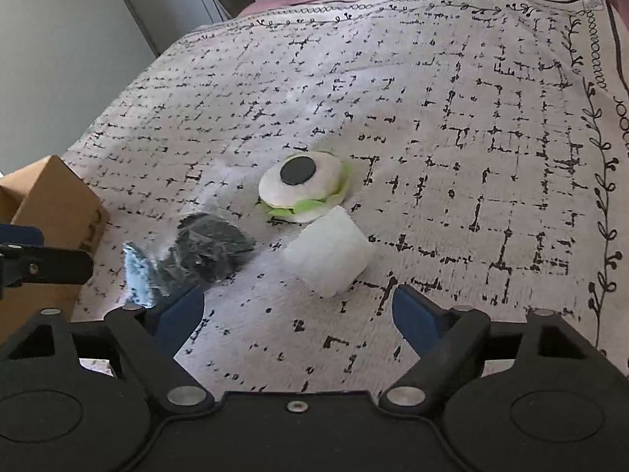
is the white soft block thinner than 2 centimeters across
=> No
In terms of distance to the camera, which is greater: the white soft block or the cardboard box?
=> cardboard box
